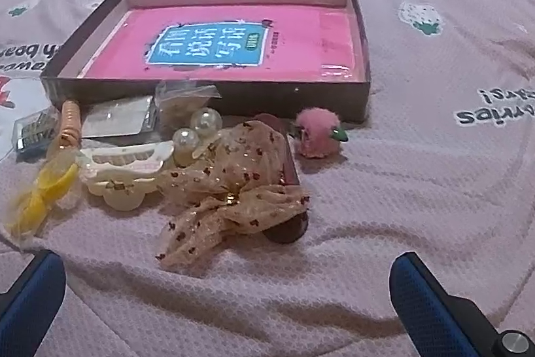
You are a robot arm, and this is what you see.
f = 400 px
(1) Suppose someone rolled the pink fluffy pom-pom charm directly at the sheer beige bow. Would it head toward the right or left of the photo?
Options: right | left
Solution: left
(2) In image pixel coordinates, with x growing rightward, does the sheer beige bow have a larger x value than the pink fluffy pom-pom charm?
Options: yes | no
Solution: no
